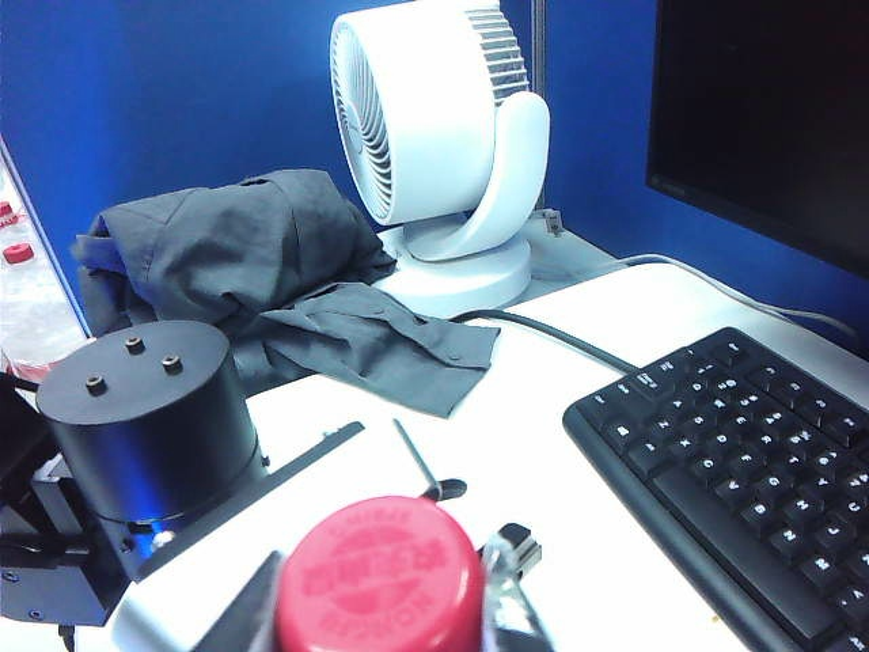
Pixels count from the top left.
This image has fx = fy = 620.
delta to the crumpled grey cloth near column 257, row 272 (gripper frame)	5.9in to the left, then 5.8in down, then 15.3in forward
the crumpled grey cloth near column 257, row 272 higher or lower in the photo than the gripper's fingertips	higher
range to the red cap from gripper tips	0.4in
